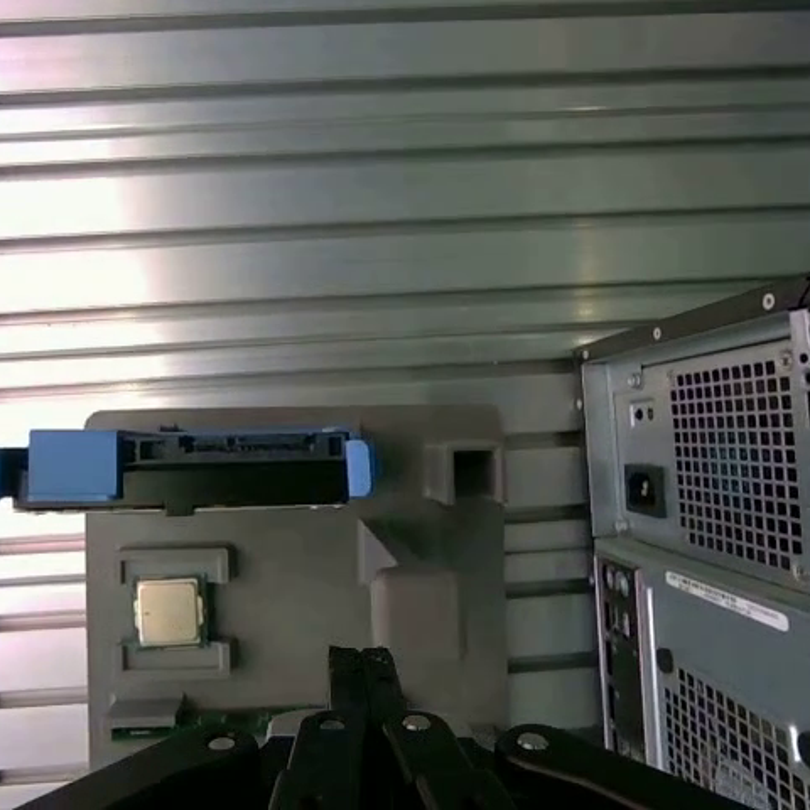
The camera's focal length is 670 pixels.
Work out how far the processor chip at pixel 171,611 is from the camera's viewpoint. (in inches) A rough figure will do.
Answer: Around 13 in
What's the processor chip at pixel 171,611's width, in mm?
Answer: Around 34 mm
